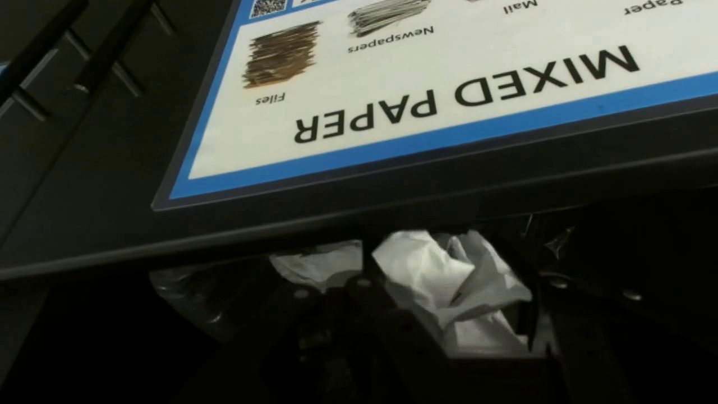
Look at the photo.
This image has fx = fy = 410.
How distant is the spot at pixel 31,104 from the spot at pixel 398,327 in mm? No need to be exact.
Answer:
About 319mm.
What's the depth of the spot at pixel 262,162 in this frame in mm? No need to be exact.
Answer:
About 202mm.
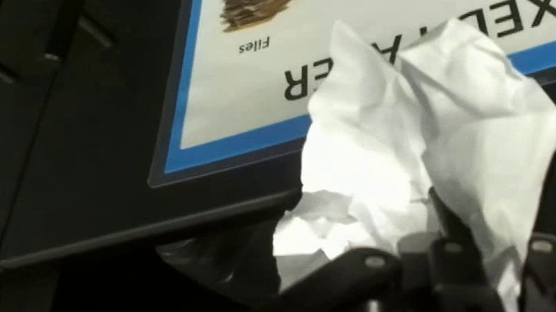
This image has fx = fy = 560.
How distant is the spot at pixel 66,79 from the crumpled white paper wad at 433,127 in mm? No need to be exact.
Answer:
About 270mm.
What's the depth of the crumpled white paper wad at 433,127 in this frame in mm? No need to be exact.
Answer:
About 149mm.
